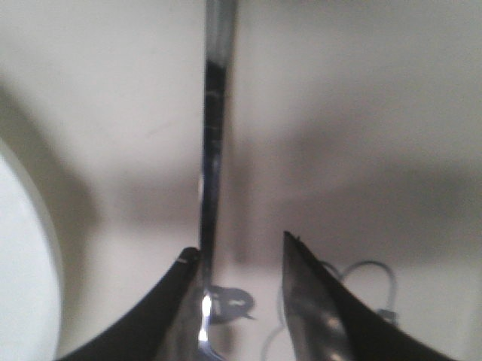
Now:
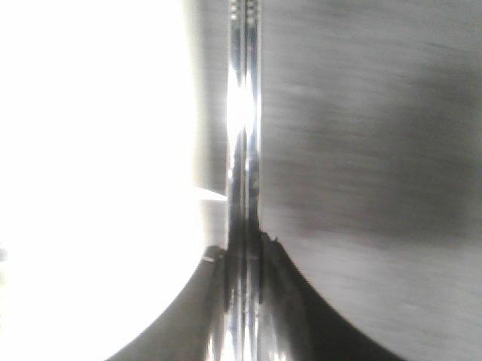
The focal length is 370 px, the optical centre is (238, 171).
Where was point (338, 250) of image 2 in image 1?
out of view
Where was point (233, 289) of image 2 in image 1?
moved
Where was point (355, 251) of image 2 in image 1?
out of view
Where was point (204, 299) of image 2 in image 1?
on the gripper
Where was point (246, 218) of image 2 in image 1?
moved
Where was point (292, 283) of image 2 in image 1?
on the gripper
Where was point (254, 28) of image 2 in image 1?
moved
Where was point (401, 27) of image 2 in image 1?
out of view
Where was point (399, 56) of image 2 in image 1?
out of view
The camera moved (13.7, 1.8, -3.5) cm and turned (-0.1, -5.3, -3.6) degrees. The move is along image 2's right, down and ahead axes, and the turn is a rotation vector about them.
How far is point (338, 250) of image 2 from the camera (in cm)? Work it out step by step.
In image 1: out of view, so can't triangulate
Estimated depth ~ 17.2 cm
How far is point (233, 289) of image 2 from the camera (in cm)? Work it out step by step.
In image 1: it moved, so can't triangulate
Estimated depth ~ 10.7 cm
